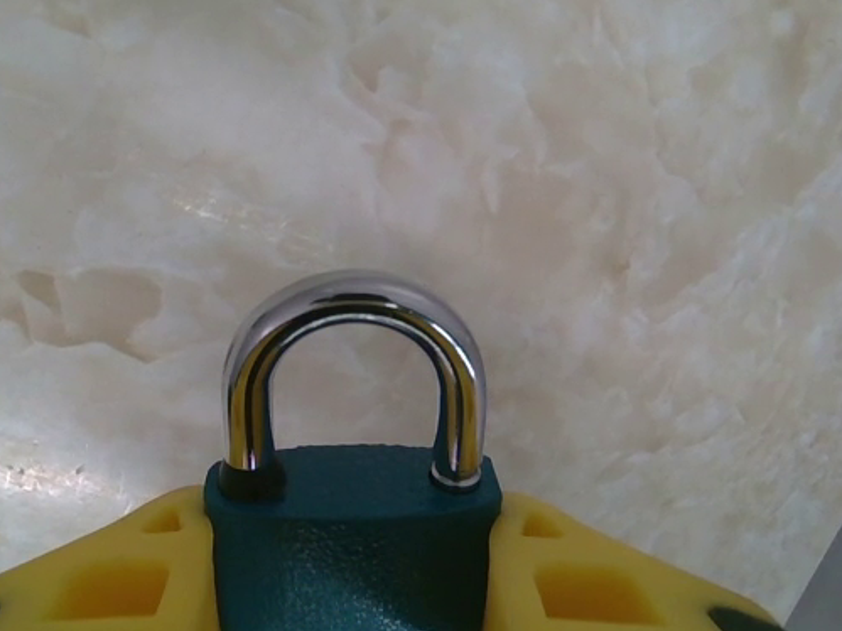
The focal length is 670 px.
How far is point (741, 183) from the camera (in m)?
0.316
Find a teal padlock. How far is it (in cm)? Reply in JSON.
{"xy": [350, 549], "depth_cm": 8.0}
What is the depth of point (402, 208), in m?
0.231
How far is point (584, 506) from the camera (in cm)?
34.0
